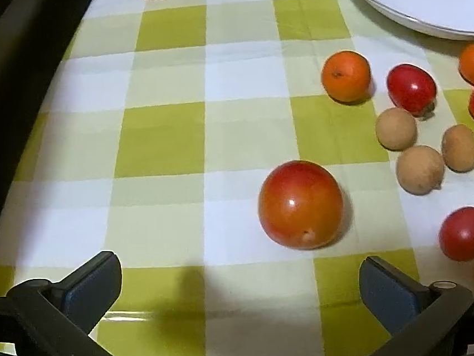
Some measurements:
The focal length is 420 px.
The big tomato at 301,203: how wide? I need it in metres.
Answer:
0.043m.
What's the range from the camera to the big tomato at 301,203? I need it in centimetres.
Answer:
19.0cm.
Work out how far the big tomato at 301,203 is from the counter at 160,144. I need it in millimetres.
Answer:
108mm.
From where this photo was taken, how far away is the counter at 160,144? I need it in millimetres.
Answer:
257mm.
